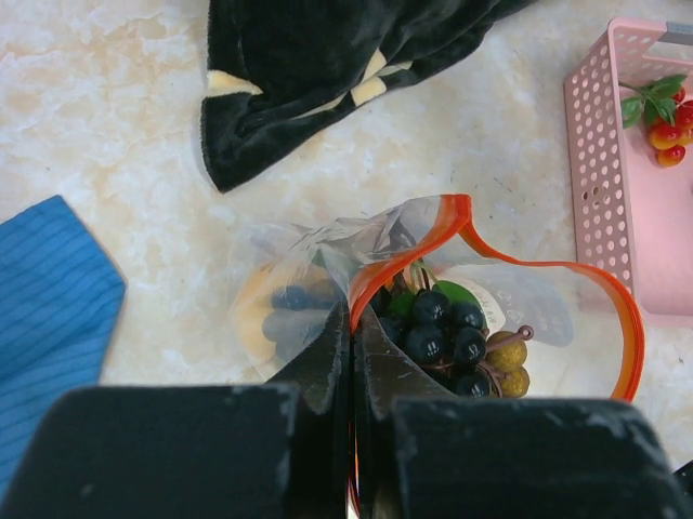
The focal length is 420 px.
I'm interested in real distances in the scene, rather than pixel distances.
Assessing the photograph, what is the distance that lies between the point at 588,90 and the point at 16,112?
55.5cm

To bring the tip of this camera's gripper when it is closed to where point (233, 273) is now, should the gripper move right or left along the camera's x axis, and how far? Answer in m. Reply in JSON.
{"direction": "left", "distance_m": 0.109}

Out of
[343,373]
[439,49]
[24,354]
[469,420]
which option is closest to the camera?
[469,420]

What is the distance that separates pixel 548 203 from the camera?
0.448 meters

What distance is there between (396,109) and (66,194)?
0.327 metres

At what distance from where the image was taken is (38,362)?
328mm

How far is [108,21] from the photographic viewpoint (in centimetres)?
41.5

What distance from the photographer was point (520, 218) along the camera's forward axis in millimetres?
440

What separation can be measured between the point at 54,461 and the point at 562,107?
0.546m

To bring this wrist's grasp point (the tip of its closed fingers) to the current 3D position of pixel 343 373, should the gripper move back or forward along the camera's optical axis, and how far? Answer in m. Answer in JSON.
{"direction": "back", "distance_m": 0.059}

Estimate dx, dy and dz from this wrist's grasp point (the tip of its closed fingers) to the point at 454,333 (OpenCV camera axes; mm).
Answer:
(45, 14, 39)

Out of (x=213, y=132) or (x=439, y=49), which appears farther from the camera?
(x=439, y=49)

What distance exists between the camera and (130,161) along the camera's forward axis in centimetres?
39.2

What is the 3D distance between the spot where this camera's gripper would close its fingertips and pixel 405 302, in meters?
0.052

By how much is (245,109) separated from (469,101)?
23.7 centimetres

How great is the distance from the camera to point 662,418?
1.383 feet

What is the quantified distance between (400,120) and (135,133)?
0.260 meters

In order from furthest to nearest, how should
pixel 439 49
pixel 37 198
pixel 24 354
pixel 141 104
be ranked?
pixel 439 49, pixel 141 104, pixel 37 198, pixel 24 354

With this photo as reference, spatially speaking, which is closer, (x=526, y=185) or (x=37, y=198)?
(x=37, y=198)

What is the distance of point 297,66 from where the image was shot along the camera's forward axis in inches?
14.42

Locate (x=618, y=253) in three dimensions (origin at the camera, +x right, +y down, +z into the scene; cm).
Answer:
(24.1, -0.6, 37.9)

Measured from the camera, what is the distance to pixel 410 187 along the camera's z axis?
1.406ft

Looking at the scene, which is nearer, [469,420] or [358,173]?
[469,420]

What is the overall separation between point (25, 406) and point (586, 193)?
533 millimetres

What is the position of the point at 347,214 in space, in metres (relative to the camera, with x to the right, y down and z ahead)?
(-0.005, -0.044, 0.413)

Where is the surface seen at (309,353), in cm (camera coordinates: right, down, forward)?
(-1.0, 2.2, 9.9)

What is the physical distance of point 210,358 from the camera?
371 millimetres
